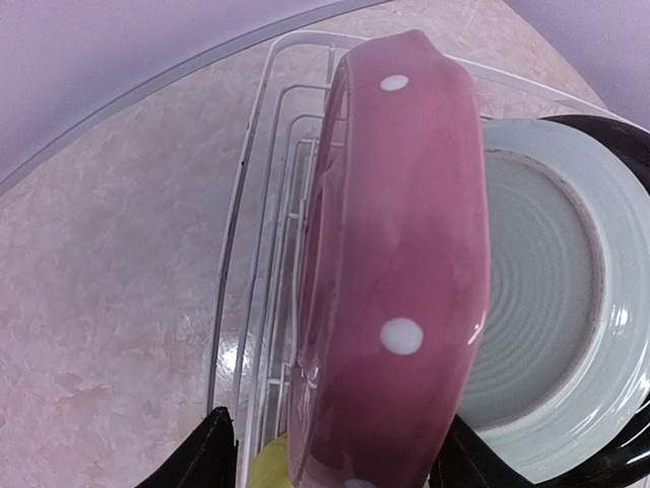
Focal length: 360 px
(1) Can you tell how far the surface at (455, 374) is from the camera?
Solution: 6.0 centimeters
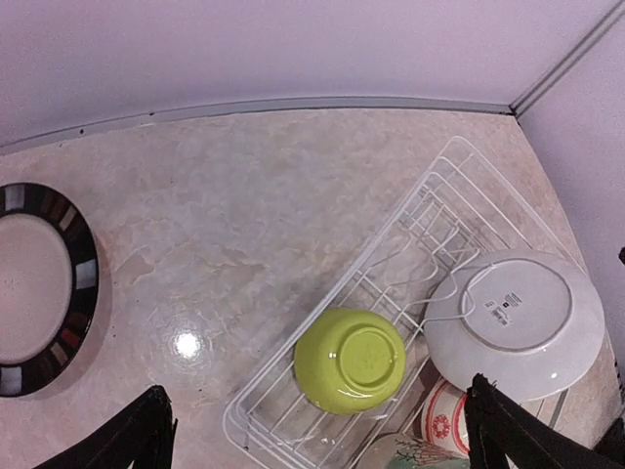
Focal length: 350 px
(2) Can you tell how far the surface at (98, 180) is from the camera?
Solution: 35.5 centimeters
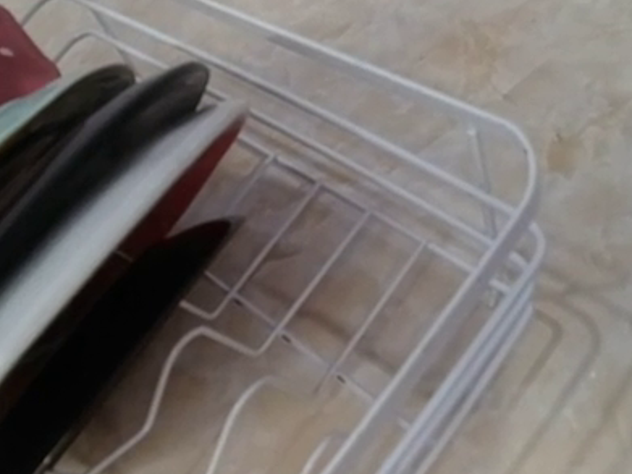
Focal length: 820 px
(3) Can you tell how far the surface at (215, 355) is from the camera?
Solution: 36.7 centimeters
